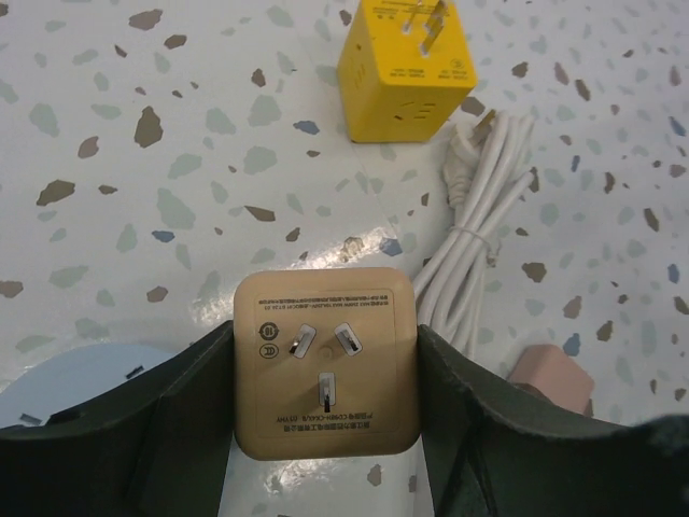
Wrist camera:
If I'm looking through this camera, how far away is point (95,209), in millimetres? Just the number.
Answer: 219
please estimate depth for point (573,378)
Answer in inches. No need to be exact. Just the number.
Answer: 10
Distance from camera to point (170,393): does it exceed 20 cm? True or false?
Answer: false
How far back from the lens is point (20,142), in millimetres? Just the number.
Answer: 215
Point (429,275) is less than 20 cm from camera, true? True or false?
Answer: false
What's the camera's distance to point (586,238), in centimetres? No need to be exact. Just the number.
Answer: 31
